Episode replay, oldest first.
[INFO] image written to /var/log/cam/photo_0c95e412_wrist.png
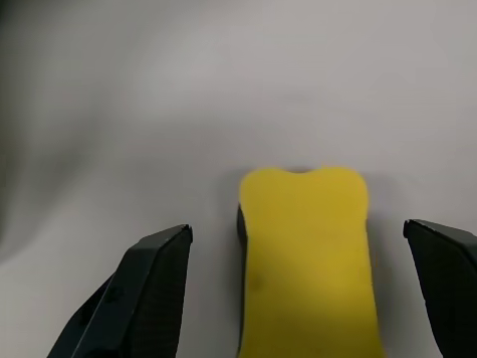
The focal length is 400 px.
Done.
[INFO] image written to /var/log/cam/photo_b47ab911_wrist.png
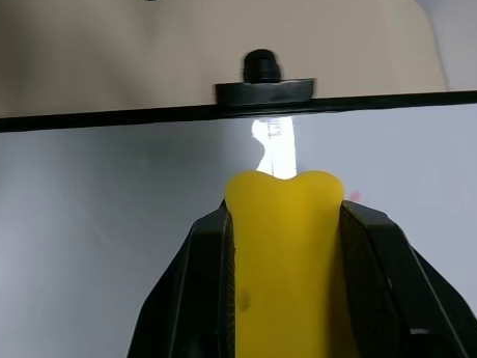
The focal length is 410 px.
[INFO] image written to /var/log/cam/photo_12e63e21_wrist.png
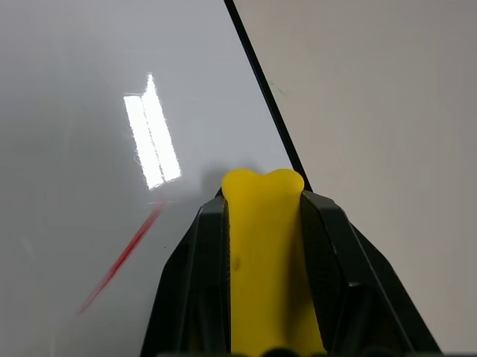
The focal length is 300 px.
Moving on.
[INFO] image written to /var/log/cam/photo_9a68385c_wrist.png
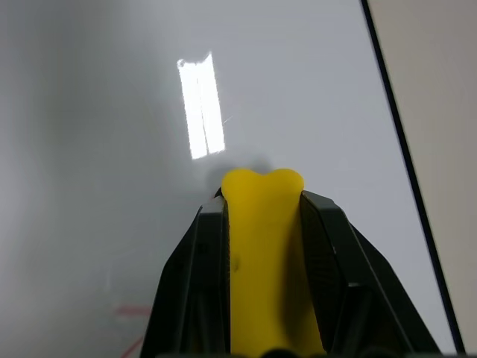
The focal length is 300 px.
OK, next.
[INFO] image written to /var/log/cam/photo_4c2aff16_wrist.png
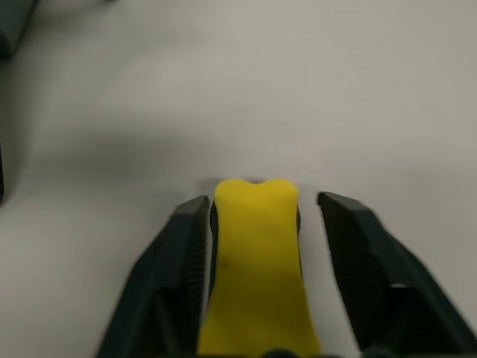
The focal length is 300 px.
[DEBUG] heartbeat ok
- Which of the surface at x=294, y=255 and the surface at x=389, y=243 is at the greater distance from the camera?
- The surface at x=294, y=255.
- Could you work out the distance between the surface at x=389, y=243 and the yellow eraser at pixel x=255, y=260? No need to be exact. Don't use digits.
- Five centimetres.
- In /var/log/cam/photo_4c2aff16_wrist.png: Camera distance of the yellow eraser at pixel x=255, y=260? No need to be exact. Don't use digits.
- Ten centimetres.
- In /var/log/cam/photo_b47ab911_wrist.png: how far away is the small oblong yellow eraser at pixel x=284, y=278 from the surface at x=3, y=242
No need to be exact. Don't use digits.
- Seven centimetres.
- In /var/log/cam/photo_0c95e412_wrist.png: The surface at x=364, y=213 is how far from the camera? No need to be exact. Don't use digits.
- Eleven centimetres.
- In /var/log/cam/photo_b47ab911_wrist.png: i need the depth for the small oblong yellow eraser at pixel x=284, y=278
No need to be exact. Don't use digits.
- Nine centimetres.
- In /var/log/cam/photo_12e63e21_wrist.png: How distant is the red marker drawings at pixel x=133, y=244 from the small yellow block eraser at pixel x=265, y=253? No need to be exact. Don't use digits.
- Five centimetres.
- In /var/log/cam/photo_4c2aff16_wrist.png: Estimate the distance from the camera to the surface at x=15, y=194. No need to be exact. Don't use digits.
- Thirteen centimetres.
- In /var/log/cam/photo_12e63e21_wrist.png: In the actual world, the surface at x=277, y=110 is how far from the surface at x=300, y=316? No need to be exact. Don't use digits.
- Eight centimetres.
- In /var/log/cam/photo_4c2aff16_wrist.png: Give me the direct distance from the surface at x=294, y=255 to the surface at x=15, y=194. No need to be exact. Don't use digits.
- Thirteen centimetres.
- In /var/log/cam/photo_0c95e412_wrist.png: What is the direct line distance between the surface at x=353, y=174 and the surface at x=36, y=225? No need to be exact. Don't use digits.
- Ten centimetres.
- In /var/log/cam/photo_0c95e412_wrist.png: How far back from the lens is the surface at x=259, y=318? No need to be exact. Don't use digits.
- Ten centimetres.
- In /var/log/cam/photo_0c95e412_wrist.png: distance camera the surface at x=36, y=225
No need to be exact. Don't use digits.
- Thirteen centimetres.
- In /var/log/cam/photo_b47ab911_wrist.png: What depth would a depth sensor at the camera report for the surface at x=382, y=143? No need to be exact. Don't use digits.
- Thirteen centimetres.
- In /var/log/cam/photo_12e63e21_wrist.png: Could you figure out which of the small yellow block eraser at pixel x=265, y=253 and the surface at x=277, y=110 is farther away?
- The surface at x=277, y=110.
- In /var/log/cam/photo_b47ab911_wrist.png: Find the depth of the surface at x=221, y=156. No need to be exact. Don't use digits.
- Twelve centimetres.
